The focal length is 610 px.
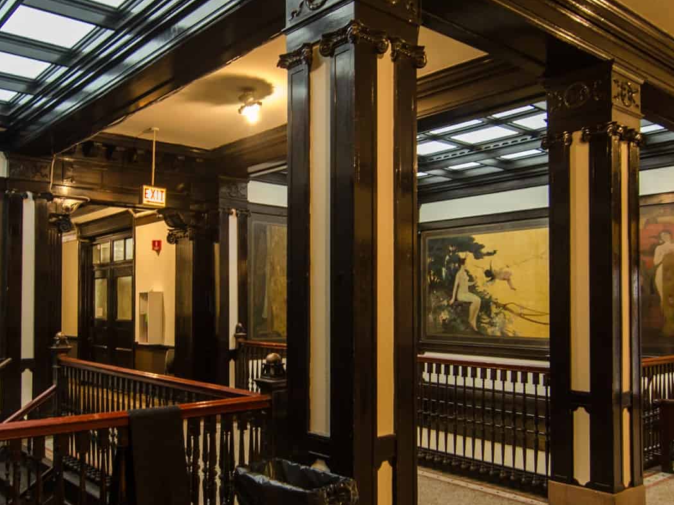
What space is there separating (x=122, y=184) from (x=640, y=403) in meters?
5.51

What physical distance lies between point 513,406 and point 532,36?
9.87 ft

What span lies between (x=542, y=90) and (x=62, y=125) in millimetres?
4050

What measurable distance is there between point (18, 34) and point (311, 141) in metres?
2.62

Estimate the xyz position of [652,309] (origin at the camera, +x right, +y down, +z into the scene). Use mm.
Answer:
(3765, 733, 8174)

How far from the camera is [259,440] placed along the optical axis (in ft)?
10.8

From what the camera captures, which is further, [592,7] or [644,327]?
[644,327]

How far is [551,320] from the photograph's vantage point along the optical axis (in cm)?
456

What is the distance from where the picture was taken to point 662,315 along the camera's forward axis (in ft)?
26.5

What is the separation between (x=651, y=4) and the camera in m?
4.26

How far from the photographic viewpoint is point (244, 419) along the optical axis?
3104mm

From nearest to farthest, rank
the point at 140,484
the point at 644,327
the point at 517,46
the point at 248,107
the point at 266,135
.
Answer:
the point at 140,484, the point at 517,46, the point at 248,107, the point at 266,135, the point at 644,327

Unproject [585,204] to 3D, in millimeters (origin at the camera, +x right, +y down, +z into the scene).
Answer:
(1617, -306, 4451)

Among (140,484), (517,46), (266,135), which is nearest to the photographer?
(140,484)

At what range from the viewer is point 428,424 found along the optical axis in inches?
235

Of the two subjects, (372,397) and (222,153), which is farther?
(222,153)

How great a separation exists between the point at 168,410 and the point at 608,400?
295cm

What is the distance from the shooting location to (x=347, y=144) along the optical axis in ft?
9.08

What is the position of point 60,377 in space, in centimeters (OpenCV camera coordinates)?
(-279, 127, 578)

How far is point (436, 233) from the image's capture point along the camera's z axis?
9.85m

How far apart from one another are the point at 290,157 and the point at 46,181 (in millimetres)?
4427

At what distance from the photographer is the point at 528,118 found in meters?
6.48

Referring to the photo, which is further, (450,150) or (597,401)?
(450,150)
